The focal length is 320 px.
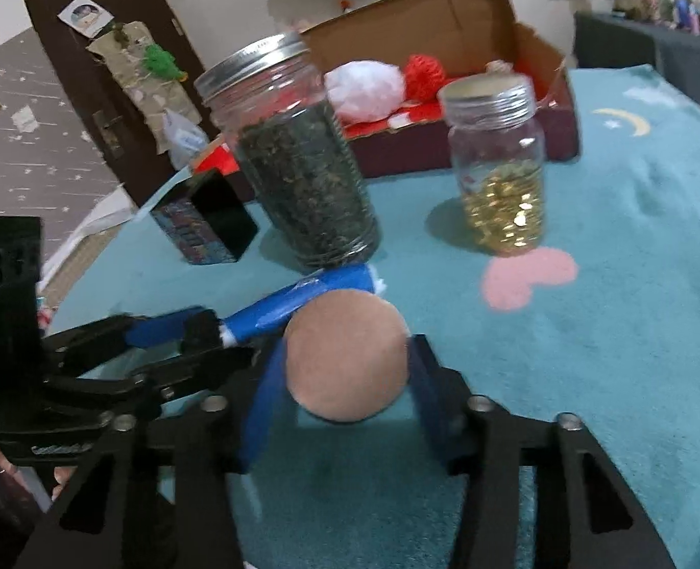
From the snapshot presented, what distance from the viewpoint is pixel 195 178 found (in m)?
0.220

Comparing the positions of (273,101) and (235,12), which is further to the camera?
(235,12)

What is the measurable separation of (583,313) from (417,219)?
0.374ft

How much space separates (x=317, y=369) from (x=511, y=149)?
0.376 ft

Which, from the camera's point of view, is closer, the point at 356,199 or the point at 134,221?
the point at 356,199

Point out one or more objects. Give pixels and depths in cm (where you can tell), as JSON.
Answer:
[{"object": "red floor", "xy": [427, 112]}, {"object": "teal plush tablecloth", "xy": [654, 305]}, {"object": "round tan powder puff", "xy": [347, 353], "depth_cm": 11.5}]

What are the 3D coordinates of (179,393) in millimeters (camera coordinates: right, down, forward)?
(-76, 50, 121)

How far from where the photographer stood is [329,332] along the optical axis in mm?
119

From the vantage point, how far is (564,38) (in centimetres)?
70.5

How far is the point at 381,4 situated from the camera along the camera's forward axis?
29.5 cm

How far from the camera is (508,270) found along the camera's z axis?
0.446ft

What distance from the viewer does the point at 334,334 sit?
0.386 feet

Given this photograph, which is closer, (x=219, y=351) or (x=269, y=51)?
(x=269, y=51)

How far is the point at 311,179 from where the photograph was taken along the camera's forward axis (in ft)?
0.465

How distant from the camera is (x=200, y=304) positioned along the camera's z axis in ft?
0.711

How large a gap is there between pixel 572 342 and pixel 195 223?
0.245 m

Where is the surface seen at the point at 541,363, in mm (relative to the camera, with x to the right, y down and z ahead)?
(72, 31, 101)

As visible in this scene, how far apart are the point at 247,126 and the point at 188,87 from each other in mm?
1726
